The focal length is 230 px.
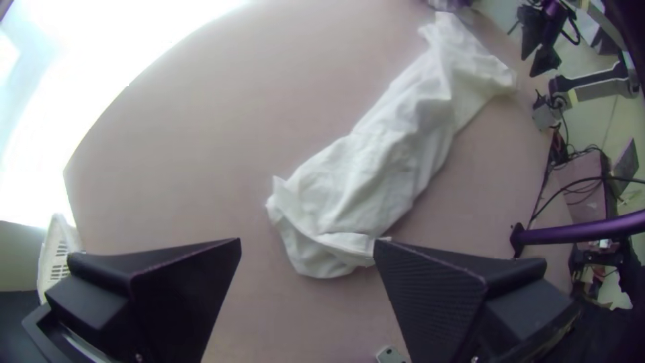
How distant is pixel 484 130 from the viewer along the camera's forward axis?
32.4 centimetres

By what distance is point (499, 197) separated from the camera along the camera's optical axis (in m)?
0.30

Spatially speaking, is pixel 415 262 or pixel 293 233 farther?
pixel 293 233

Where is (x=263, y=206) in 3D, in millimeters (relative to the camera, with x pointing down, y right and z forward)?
(26, -55, 295)

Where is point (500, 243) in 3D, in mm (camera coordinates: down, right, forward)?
(99, 333, 283)

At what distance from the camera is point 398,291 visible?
0.279 feet

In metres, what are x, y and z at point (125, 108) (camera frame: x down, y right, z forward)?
(-0.150, -0.348, 0.329)

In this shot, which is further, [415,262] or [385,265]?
[385,265]

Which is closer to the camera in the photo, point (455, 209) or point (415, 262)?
point (415, 262)

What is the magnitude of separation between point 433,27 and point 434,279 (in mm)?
526

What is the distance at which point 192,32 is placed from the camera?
14.40 inches

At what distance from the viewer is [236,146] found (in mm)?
311

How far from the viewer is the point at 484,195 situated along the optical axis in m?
0.30

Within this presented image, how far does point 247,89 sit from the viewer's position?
1.087 feet

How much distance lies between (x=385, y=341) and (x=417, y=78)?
390 mm

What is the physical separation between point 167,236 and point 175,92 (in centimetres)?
24.1

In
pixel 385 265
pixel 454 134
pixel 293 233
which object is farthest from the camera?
pixel 454 134

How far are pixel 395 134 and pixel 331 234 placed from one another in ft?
0.46

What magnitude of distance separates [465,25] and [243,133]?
0.63 m

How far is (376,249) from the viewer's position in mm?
108

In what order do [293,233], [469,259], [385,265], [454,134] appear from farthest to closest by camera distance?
[454,134], [293,233], [385,265], [469,259]

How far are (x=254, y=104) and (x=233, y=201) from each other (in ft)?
0.48

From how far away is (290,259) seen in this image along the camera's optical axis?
0.897 ft
